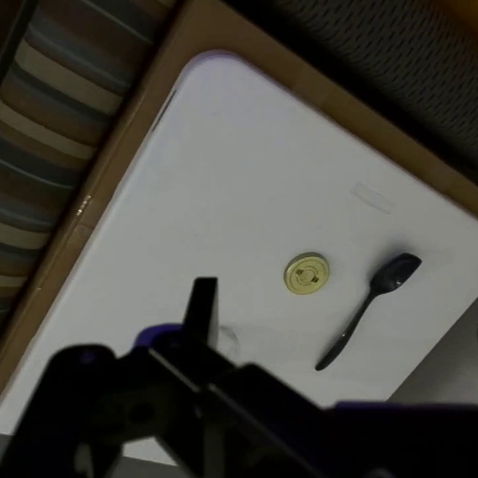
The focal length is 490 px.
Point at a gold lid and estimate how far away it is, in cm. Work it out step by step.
Pixel: (307, 271)
Opposite edges: (284, 273), (328, 273)
Span in pixels = 328 - 284 = 44 px
True span ≈ 6.7 cm
Distance from the camera = focal length * true span / span in pixels = 490 * 6.7 / 44 = 74.6 cm
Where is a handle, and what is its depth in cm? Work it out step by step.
Pixel: (333, 352)
Opposite edges: (319, 370), (376, 293)
Span in pixels = sqrt((376 - 319)^2 + (370 - 293)^2) = 96 px
True span ≈ 16.2 cm
Distance from the camera = focal length * true span / span in pixels = 490 * 16.2 / 96 = 82.7 cm
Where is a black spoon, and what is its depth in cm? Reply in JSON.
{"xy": [398, 269], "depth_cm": 73.3}
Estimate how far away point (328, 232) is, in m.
0.684
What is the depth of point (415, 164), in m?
0.703
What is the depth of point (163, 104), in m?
0.566
